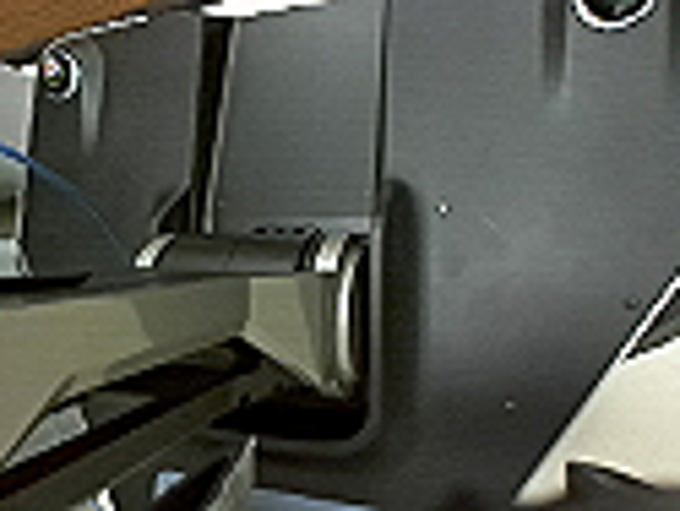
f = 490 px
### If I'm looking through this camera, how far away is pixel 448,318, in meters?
That's 0.382 m.

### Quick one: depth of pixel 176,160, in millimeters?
It's 488 mm away.

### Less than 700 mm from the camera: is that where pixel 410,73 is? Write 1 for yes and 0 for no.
1

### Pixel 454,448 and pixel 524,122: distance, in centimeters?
They're about 25.7 cm apart.

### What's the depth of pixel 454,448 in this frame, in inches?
Pixel 454,448 sits about 14.7 in away.

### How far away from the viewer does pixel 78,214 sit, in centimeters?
52.1 cm.

